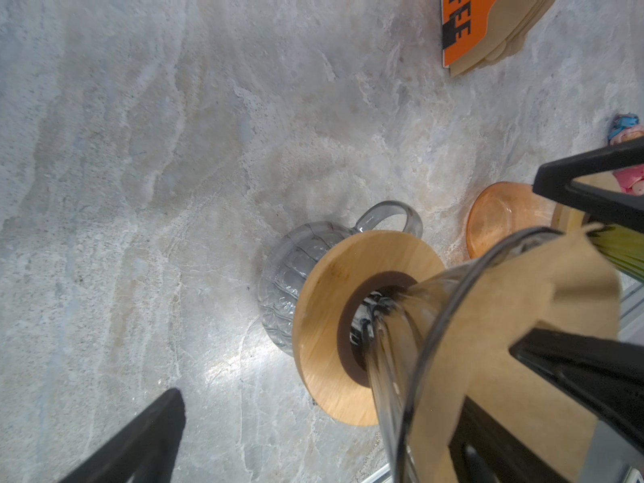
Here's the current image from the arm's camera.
- point column 425, row 27 depth estimate: 10.8 in
- camera-to-point column 250, row 306 distance: 8.8 in
- point column 315, row 340 depth estimate: 5.1 in
- point column 19, row 45 depth value: 6.2 in
- closer one (point column 533, row 163, point column 445, row 420): point column 445, row 420
- point column 445, row 420–point column 419, row 261 distance: 3.6 in
- point column 419, row 261 distance from viewpoint: 6.0 in
